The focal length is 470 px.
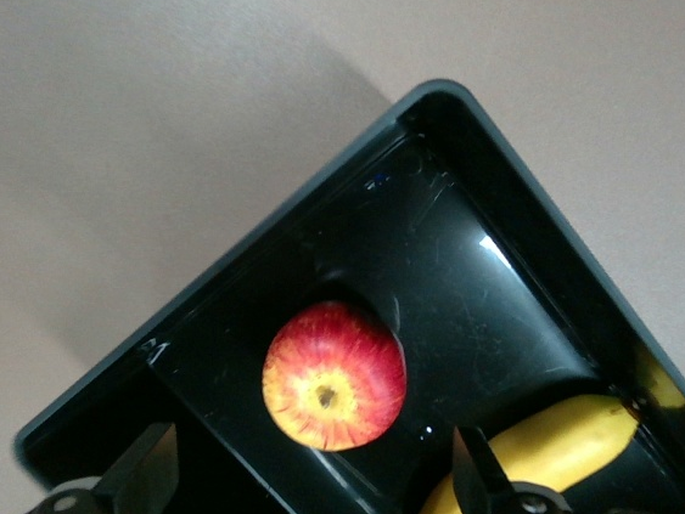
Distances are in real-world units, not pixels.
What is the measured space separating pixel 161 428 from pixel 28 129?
22.3 centimetres

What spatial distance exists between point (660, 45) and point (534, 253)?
12.4 centimetres

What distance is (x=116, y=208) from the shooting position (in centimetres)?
28.1

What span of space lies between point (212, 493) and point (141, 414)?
0.064 m

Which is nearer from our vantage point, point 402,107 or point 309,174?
point 402,107

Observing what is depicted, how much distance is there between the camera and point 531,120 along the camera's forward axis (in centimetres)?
25.2

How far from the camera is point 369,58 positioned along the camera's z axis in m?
0.253

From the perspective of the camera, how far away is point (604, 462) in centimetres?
25.4

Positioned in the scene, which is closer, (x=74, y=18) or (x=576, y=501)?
(x=74, y=18)

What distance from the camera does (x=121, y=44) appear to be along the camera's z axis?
0.262 meters

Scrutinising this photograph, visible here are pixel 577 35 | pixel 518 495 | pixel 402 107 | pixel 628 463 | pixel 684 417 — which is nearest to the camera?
pixel 518 495

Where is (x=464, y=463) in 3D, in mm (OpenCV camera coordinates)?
(36, 61, 135)

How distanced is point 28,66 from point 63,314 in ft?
0.484

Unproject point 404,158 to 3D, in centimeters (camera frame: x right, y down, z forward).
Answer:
(3.4, -5.4, 26.2)

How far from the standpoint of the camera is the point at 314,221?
10.73 inches

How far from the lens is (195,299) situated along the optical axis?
21.9 centimetres

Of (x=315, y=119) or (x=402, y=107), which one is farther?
(x=315, y=119)

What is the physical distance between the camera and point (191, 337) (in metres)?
0.294

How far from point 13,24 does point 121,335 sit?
187 millimetres

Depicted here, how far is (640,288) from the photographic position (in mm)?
265

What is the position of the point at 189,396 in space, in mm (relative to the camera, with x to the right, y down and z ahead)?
(-100, 91, 304)

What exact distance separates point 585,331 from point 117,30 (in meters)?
0.304

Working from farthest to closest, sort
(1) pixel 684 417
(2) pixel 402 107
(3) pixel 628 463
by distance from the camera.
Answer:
(3) pixel 628 463 > (1) pixel 684 417 > (2) pixel 402 107
